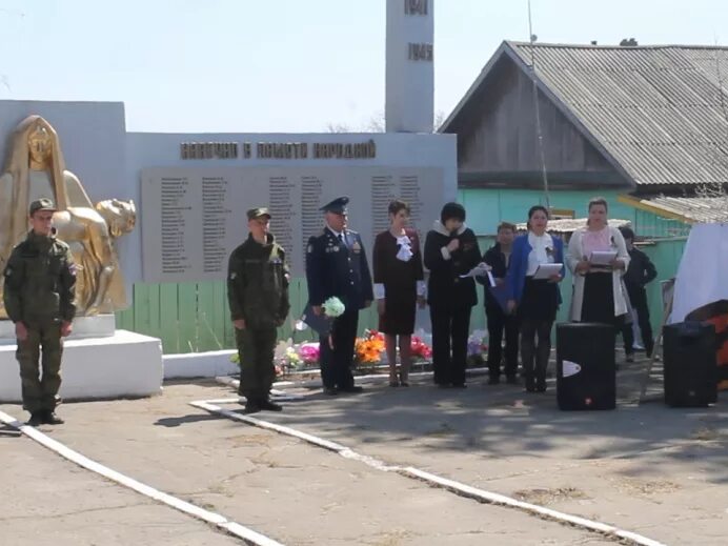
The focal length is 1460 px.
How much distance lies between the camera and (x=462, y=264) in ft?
46.3

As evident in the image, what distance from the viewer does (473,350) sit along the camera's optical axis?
1608 centimetres

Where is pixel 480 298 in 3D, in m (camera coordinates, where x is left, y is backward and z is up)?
(-1.42, -17.83, -0.31)

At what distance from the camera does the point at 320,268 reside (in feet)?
44.8

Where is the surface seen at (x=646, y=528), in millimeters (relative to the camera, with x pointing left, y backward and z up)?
(-1534, -7946, -1388)

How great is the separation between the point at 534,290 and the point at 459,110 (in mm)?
20765

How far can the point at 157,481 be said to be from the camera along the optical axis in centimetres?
957

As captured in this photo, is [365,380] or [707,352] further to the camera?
[365,380]

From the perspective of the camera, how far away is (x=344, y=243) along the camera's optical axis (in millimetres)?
13735

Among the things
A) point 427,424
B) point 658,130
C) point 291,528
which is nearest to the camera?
point 291,528

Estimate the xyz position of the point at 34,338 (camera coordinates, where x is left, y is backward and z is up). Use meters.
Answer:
(2.66, -11.83, -0.53)

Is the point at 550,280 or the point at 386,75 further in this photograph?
the point at 386,75

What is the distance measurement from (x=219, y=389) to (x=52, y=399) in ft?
9.10

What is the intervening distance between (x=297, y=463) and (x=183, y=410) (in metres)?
2.85

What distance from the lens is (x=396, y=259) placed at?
556 inches

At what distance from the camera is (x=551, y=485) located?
9216 mm

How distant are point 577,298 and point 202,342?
15.2 ft

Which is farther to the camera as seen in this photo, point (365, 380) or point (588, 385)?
point (365, 380)

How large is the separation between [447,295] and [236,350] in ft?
9.10

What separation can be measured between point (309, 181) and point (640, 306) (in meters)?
4.21

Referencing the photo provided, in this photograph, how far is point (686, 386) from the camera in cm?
1243

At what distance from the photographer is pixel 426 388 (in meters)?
14.2

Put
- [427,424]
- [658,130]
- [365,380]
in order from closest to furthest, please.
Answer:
[427,424]
[365,380]
[658,130]
